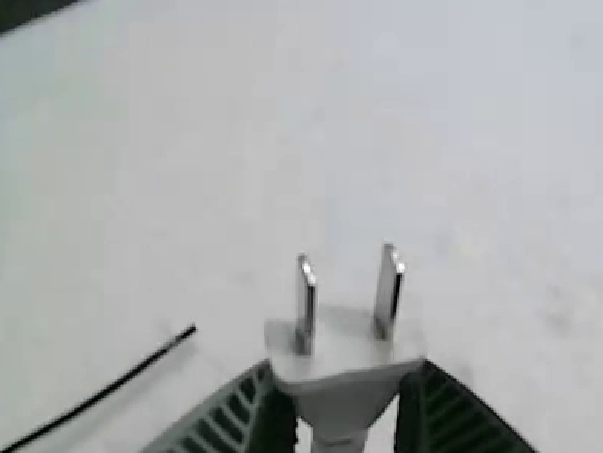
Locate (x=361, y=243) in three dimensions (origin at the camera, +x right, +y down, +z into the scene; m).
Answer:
(0.024, 0.007, 0.276)

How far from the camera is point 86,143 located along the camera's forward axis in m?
0.300

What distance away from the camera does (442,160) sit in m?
0.297

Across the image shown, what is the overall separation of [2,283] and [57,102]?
0.088 meters

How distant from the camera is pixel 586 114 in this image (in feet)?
1.017

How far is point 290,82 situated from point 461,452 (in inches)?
9.44

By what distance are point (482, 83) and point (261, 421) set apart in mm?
246

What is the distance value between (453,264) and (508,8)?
5.87 inches

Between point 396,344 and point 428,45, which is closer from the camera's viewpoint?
point 396,344

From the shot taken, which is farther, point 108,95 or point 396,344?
point 108,95

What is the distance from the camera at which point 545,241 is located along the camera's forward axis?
0.908ft

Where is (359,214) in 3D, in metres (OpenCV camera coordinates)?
(0.024, -0.005, 0.283)

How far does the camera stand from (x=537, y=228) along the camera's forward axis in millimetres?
280

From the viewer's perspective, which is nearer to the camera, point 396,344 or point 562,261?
point 396,344

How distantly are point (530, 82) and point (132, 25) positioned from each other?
0.188 m

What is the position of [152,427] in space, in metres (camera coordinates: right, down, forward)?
(-0.050, 0.068, 0.239)

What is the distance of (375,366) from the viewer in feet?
0.385

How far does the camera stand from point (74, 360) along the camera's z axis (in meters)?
0.252

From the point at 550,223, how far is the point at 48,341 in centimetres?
19.9

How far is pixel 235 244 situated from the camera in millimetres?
276

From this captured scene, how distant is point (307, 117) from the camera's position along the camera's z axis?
30.8cm
